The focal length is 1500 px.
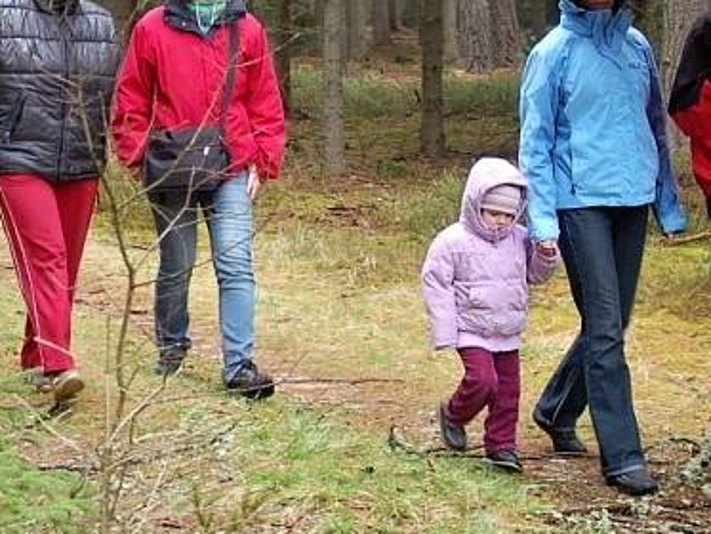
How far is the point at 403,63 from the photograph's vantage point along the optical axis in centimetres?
3275

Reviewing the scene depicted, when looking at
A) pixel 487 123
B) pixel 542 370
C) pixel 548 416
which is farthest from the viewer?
pixel 487 123

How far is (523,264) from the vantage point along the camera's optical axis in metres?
6.22

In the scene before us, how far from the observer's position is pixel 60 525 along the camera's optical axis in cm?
356

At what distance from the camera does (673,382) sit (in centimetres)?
812

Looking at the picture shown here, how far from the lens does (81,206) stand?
22.6ft

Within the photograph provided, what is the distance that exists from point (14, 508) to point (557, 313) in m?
6.70

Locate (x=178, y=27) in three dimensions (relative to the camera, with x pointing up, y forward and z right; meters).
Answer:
(1.11, 6.88, -0.82)

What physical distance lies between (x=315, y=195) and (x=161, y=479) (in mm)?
10753

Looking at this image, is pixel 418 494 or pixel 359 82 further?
pixel 359 82

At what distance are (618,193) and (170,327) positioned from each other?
7.55ft

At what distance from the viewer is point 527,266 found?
20.4 ft

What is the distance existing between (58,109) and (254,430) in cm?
169

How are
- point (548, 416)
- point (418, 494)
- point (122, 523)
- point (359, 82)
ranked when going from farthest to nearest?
point (359, 82) → point (548, 416) → point (418, 494) → point (122, 523)

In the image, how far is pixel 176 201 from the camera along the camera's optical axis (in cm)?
722

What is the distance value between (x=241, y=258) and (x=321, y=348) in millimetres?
1562

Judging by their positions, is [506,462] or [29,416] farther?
[506,462]

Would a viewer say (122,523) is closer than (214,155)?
Yes

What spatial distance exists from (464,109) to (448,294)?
1557cm

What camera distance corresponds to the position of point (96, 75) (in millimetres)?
6793

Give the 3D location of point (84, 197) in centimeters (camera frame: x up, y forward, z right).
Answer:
(32, 687, -125)

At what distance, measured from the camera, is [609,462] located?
611 cm

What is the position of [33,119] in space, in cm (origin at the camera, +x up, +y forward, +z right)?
(66, 660, -143)
